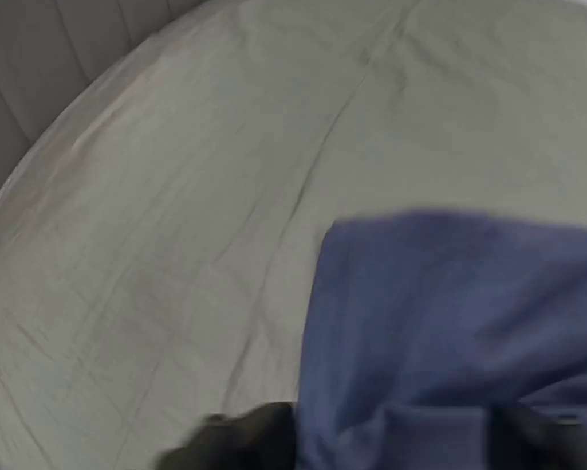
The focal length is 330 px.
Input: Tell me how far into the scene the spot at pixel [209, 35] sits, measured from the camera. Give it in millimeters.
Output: About 491 mm
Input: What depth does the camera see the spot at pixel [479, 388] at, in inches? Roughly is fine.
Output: About 5 in
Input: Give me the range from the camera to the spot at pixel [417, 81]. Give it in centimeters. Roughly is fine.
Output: About 29 cm
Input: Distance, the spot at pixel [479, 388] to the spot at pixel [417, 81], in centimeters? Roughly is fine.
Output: About 28 cm
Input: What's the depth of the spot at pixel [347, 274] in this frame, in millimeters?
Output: About 178 mm
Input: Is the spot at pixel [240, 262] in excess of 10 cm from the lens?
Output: Yes
